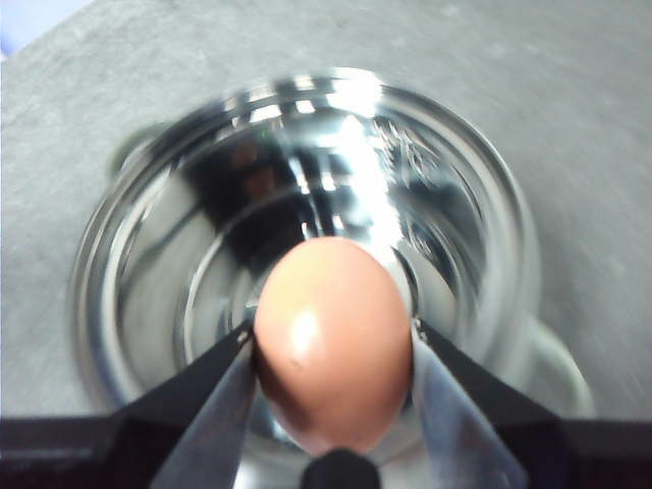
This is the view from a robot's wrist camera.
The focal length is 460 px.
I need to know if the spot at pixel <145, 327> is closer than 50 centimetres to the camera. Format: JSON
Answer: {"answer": true}
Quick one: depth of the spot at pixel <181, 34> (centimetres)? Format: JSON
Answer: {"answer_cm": 56.8}
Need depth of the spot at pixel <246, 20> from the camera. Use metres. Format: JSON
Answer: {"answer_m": 0.561}
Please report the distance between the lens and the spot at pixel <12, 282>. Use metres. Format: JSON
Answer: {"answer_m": 0.423}
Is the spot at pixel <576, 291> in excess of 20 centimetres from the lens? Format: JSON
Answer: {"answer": true}
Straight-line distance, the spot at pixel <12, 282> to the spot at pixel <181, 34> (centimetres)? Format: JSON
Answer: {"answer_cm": 34.5}
